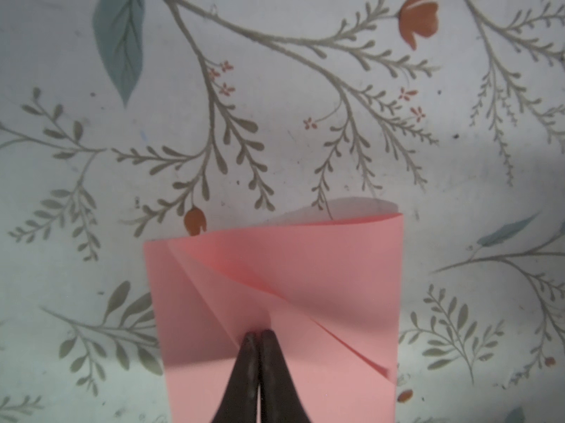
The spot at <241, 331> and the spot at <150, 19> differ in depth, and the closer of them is the spot at <150, 19>.
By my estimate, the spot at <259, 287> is 9.3 cm from the camera.
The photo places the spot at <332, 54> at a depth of 8.3 cm.
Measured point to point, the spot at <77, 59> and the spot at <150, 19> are 2.6 cm apart.
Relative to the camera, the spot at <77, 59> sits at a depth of 6.8 cm.
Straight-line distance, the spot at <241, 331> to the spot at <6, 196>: 9.3 cm.
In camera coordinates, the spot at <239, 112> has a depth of 8.0 cm.
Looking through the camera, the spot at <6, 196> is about 7.1 cm away.
